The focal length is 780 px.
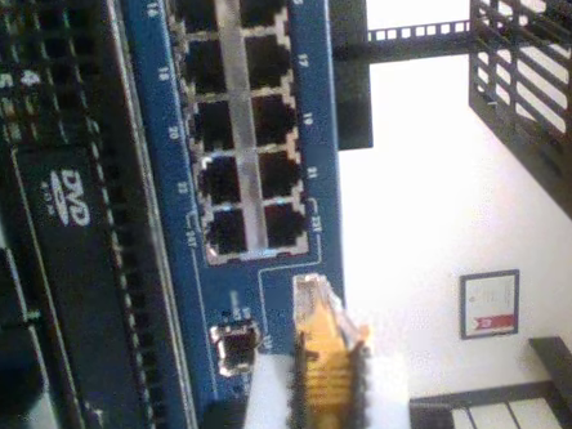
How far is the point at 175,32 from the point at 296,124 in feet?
0.114

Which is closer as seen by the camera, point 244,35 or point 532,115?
point 244,35

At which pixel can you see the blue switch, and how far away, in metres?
(214, 287), 0.204 metres

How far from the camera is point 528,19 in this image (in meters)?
0.466

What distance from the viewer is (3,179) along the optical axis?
0.175 m

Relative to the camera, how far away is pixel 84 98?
0.555 ft

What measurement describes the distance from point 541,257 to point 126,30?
2.846 meters

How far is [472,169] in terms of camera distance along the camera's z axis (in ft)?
8.838

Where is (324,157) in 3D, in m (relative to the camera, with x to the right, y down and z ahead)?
(0.009, -0.014, 0.190)

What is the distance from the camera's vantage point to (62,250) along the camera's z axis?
18.4 cm

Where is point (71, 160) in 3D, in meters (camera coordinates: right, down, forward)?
(-0.046, -0.012, 0.175)

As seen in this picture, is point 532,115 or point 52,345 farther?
point 532,115

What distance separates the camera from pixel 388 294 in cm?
289.3

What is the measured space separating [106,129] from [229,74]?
0.099 ft

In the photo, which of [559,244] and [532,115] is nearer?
[532,115]

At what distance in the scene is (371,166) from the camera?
268.5 cm

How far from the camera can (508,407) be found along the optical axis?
3028 millimetres

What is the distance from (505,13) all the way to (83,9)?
41.5 cm
